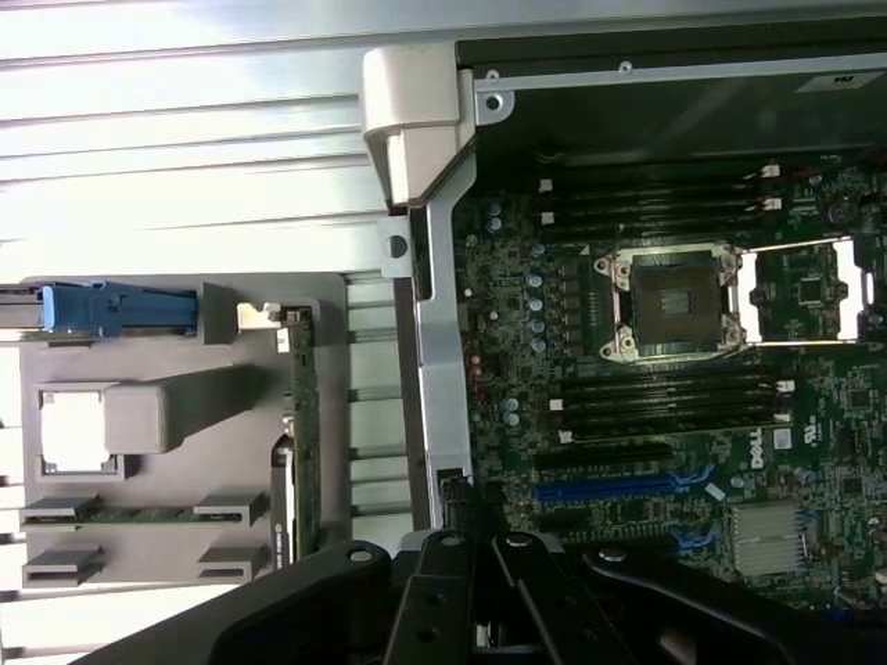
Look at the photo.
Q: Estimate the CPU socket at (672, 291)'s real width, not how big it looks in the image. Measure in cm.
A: 8.0
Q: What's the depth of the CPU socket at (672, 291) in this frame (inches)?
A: 13.8
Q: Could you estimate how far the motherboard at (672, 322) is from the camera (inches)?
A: 13.8
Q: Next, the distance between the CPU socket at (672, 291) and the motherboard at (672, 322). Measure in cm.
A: 2.0
